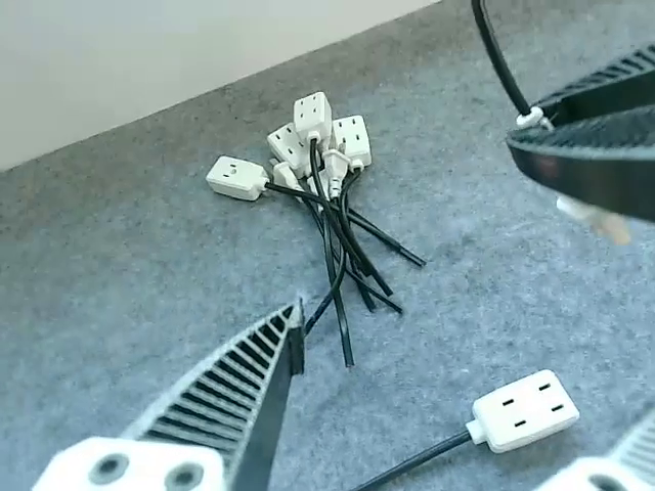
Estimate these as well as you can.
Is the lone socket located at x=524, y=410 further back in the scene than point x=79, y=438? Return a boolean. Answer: False
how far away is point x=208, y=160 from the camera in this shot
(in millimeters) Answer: 440 millimeters
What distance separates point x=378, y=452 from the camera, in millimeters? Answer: 270 millimeters
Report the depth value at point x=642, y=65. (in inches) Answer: 5.2 inches
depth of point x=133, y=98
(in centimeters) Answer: 48.8 centimeters
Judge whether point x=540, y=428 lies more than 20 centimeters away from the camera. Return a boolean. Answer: True
